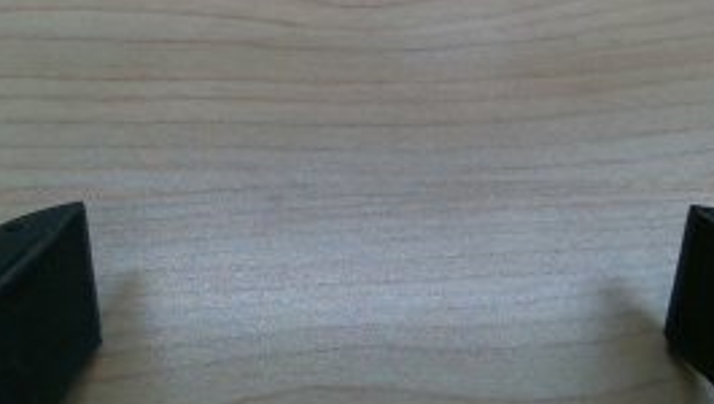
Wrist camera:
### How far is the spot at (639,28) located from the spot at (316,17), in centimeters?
7.3 cm

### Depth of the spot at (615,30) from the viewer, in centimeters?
13.4 cm

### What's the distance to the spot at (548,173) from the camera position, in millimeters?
118 mm

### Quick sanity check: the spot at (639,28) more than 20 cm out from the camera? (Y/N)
N

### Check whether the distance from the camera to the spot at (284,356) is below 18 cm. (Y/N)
Y

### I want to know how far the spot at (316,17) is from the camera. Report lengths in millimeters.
133 mm

